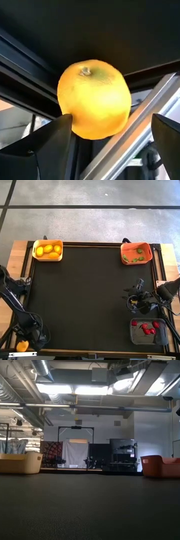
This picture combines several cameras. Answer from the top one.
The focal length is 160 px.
* **TCP correction for the yellow lemon at (94,99):** left 0.008 m, up 0.014 m
